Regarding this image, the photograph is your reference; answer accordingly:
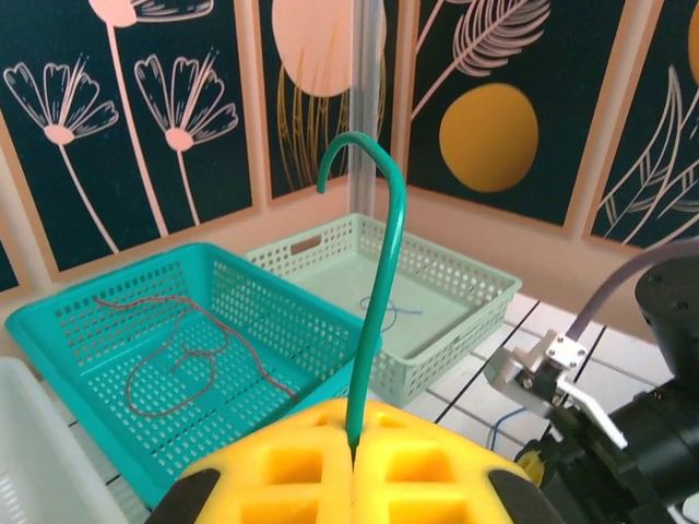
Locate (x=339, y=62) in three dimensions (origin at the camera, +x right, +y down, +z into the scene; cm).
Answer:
(-1.5, -37.0, 78.8)

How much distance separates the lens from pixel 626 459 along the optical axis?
0.762ft

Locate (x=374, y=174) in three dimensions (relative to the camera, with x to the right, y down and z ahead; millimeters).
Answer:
(56, -189, 906)

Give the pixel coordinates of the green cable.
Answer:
(382, 273)

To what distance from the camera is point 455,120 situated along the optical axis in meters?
0.76

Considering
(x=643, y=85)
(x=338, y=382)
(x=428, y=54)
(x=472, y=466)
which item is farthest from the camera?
(x=428, y=54)

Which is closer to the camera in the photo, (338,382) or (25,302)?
(338,382)

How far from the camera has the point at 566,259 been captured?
2.338ft

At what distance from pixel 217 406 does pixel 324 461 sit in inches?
18.63

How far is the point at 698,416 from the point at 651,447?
1.27 inches

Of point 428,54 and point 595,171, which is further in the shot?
point 428,54

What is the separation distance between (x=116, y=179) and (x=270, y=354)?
0.30 metres

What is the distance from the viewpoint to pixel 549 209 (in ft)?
2.31

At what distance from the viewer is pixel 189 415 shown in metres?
0.49

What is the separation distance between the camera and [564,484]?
25.0 centimetres

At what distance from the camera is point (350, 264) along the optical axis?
0.79m

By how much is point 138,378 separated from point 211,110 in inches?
15.09

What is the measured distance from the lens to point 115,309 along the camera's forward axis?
0.55m
